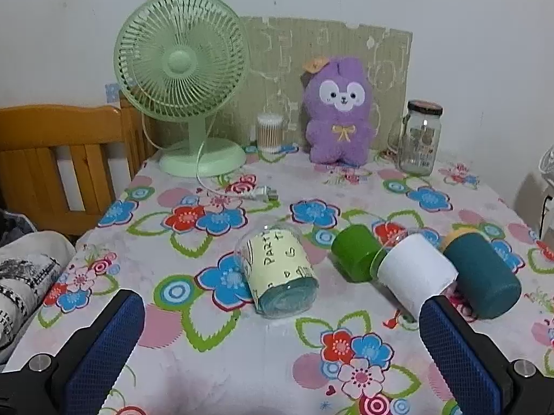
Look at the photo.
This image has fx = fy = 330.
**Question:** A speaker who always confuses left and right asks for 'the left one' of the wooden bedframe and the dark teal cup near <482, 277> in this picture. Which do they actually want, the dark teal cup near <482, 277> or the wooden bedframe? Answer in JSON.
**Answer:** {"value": "the dark teal cup"}

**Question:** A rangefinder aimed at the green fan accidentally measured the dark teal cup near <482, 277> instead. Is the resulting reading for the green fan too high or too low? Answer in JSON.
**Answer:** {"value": "too low"}

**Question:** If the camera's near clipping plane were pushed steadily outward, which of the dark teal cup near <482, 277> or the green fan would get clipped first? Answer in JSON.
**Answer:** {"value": "the dark teal cup"}

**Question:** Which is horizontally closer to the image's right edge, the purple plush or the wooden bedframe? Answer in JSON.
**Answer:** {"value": "the purple plush"}

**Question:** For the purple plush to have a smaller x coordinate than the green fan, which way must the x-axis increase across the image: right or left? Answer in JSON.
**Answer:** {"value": "left"}

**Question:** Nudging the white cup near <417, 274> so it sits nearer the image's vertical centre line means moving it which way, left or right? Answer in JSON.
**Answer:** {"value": "left"}

